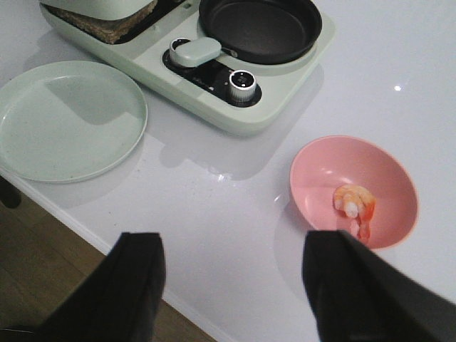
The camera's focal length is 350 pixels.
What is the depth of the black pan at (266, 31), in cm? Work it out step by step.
Actual size ≈ 15.0 cm
Opposite edges: (204, 32), (320, 32)
Size in the image = 320 - 204 = 116 px
Distance from the camera = focal length * actual size / size in the image = 350 * 15.0 / 116 = 45.3 cm
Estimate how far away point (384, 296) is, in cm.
8.3
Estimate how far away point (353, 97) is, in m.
0.513
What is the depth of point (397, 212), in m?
0.374
